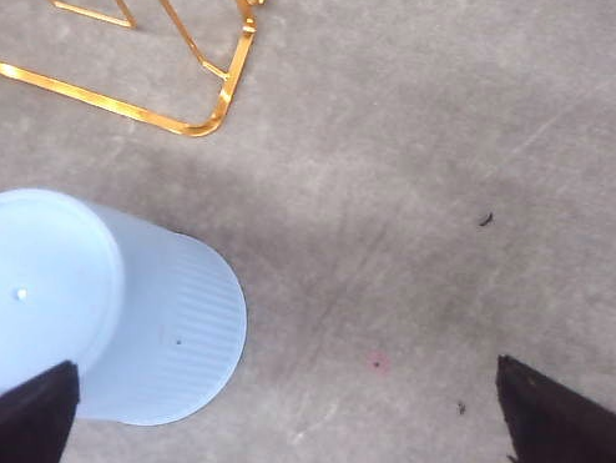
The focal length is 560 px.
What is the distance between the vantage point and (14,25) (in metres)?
0.29

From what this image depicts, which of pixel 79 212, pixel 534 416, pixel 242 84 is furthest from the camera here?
pixel 242 84

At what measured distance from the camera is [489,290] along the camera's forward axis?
0.795 ft

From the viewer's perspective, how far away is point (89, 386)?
0.369ft

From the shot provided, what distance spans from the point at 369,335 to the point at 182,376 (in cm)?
8.5

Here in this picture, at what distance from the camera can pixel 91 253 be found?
14.3cm

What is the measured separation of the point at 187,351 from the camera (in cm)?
18.5

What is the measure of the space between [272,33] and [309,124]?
0.168 ft

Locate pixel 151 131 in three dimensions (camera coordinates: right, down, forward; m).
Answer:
(-0.075, -0.048, 0.268)

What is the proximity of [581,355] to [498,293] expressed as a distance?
4.0 centimetres

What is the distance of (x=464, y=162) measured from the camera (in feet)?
0.84

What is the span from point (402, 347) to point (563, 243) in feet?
0.27

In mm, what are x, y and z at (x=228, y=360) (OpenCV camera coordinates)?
(-33, 53, 231)

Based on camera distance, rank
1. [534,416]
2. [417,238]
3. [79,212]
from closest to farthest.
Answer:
1. [534,416]
2. [79,212]
3. [417,238]

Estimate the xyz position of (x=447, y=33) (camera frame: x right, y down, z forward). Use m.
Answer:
(0.065, -0.093, 0.271)

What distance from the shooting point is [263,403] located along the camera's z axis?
0.24 meters

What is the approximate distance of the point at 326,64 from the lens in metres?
0.27

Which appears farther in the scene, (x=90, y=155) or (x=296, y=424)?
(x=90, y=155)

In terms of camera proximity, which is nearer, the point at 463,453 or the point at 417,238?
the point at 463,453

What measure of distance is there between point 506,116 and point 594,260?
2.87 inches

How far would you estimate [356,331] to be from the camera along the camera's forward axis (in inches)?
9.50

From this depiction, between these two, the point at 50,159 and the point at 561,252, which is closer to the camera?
the point at 561,252

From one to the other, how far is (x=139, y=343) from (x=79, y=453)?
4.6 cm
